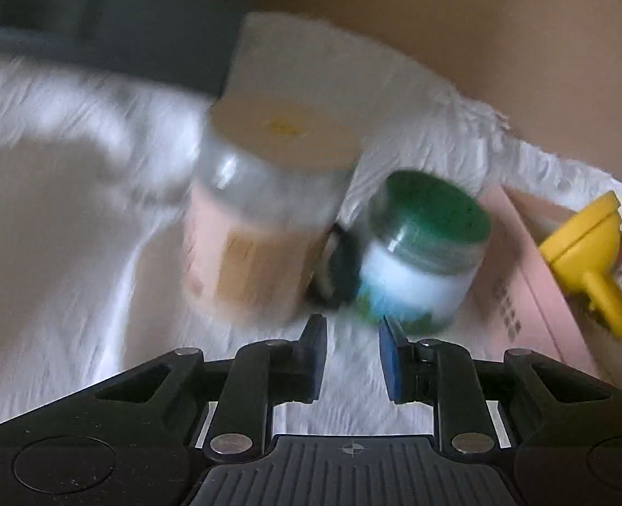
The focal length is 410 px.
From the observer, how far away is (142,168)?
26.5 centimetres

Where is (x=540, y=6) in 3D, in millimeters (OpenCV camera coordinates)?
(209, -228, 288)

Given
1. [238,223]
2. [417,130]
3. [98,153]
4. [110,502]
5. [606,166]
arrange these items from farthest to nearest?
[606,166] → [417,130] → [98,153] → [238,223] → [110,502]

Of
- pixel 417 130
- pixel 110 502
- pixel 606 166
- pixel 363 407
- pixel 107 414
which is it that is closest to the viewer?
pixel 110 502

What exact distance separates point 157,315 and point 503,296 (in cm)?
21.2

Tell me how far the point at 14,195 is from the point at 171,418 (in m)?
0.21

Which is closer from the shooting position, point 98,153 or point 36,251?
point 36,251

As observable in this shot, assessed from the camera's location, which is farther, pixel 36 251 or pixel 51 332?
pixel 36 251

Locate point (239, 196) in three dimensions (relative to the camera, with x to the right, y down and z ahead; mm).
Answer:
(-29, -22, 163)

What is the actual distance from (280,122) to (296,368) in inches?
4.75

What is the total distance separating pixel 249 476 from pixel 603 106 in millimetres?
473

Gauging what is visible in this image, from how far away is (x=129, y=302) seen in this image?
0.20 metres

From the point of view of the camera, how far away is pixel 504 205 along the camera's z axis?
0.898 feet

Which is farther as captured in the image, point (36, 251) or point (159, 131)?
point (159, 131)

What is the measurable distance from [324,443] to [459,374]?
1.44 inches

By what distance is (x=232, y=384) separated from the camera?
0.269 ft

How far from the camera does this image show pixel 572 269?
22.2 cm

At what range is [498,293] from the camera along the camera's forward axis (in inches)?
10.10

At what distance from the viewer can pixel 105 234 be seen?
22.6 centimetres

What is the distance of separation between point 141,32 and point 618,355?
0.34m

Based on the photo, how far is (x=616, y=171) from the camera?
38.9 centimetres

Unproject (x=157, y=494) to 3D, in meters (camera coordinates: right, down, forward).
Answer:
(-0.023, 0.035, 0.050)

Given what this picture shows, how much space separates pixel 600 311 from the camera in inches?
8.34
